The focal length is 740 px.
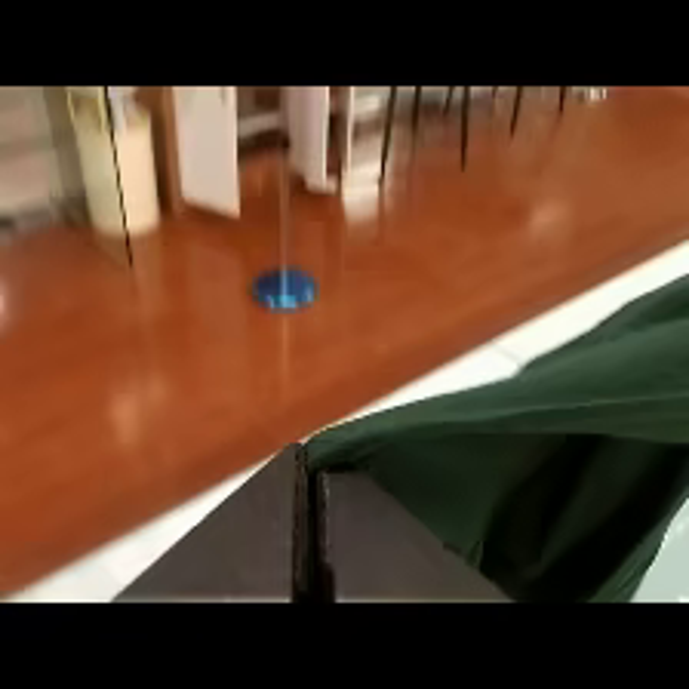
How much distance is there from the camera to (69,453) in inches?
38.18

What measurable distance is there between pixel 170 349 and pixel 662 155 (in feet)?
4.635

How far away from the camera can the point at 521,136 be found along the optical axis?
1.953 m

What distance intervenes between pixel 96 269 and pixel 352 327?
49.0 cm

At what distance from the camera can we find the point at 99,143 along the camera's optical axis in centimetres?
136.5

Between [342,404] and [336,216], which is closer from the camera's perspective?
[342,404]

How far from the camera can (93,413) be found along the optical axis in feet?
3.395

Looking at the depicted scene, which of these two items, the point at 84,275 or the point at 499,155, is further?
the point at 499,155

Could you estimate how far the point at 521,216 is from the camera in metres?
1.580

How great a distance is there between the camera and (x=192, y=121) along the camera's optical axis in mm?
1468

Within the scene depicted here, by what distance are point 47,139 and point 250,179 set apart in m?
0.454

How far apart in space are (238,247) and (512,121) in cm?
99.8

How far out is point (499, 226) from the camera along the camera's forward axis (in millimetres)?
1538

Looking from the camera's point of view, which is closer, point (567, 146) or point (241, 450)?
point (241, 450)

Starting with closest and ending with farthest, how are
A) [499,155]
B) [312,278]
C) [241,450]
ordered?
[241,450]
[312,278]
[499,155]

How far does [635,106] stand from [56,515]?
6.638 ft

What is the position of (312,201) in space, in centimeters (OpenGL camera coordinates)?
(-1.9, 33.6, -159.8)

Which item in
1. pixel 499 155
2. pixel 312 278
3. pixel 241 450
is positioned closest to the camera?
pixel 241 450

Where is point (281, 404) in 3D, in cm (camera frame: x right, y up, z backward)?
(-5.7, -6.9, -106.6)

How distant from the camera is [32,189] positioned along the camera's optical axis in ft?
4.633

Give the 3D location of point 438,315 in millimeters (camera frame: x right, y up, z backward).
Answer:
(201, 71, -1266)

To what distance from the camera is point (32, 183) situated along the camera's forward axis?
140.6 centimetres

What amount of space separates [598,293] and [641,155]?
741 millimetres
